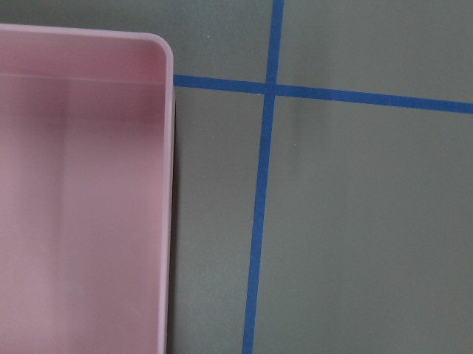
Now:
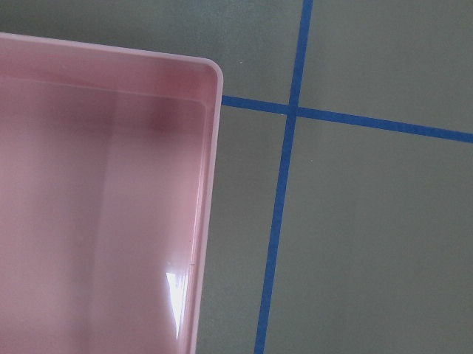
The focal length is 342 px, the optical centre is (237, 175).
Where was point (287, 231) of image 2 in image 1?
[271, 225]
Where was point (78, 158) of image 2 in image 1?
[33, 156]
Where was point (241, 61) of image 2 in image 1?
[208, 36]
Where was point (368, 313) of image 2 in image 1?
[364, 307]
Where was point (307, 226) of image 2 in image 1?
[293, 217]
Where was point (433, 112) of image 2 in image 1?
[431, 82]
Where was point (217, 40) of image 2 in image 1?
[180, 12]
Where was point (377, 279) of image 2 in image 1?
[373, 270]
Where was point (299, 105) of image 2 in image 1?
[278, 82]
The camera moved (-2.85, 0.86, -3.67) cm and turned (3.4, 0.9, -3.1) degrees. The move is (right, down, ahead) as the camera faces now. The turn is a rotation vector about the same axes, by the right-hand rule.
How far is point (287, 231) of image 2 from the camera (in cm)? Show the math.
In image 1: (271, 225)
Lens distortion: small
With the camera's turn undone = (271, 225) rotated by (-3.4, -0.9, 3.1) degrees = (263, 247)
Parallax in x = 263 − 287 = -24 px
Pixels from centre = 263 − 237 = 26 px
Depth = (focal length × move right − pixels from centre × move ahead) ÷ parallax = (342 × (-2.85) − 26 × (-3.67)) ÷ (-24) = (-974.7 − (-95.42)) ÷ (-24) = -879.28 ÷ (-24) = 36.6 cm
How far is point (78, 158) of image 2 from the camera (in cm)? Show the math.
In image 1: (33, 156)
Lens distortion: small
With the camera's turn undone = (33, 156) rotated by (-3.4, -0.9, 3.1) degrees = (27, 165)
Parallax in x = 27 − 78 = -51 px
Pixels from centre = 27 − 237 = -210 px
Depth = (focal length × move right − pixels from centre × move ahead) ÷ parallax = (342 × (-2.85) − (-210) × (-3.67)) ÷ (-51) = (-974.7 − 770.7) ÷ (-51) = -1745.4 ÷ (-51) = 34.2 cm
